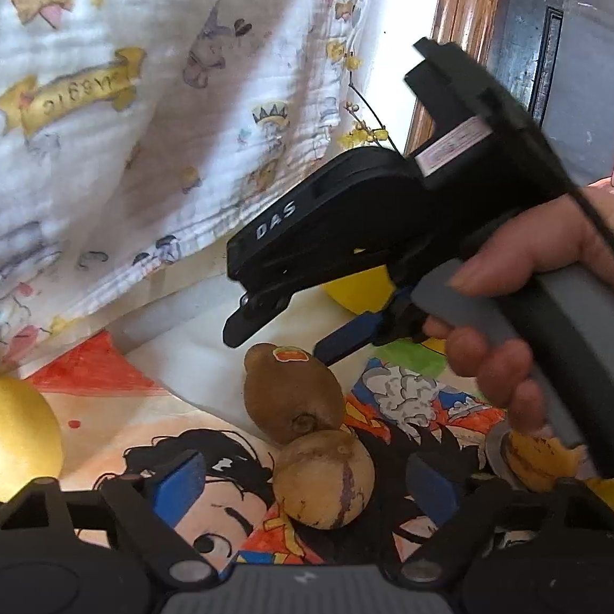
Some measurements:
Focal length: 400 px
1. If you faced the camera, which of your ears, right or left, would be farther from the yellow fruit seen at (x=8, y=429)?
left
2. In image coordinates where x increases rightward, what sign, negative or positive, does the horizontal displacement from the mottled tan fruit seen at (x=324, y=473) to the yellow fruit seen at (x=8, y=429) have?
negative
